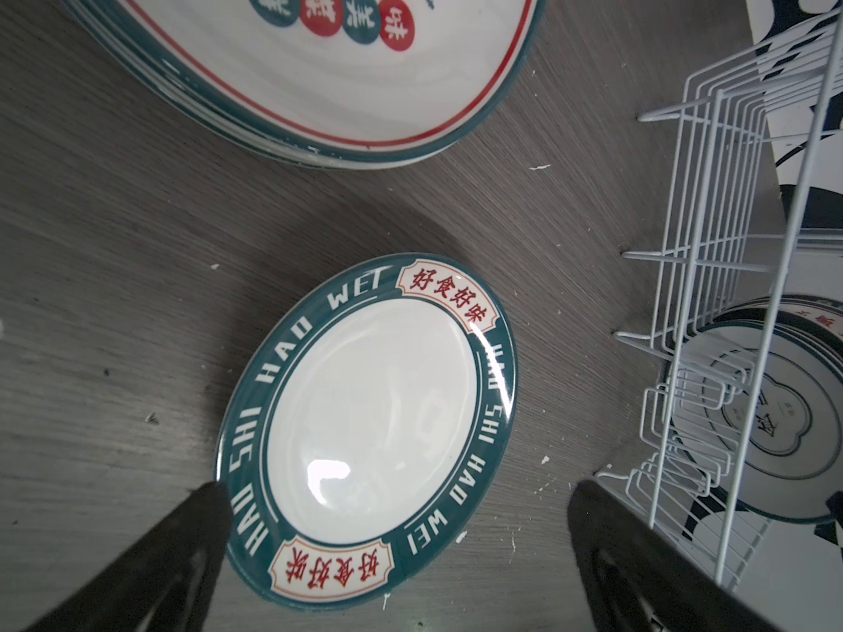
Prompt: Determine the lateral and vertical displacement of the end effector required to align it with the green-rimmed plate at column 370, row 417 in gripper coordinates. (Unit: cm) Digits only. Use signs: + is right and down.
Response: [-1.1, 4.3]

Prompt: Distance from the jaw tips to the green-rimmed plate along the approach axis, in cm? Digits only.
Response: 7.6

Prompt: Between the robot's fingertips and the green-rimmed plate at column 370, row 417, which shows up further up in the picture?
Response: the green-rimmed plate at column 370, row 417

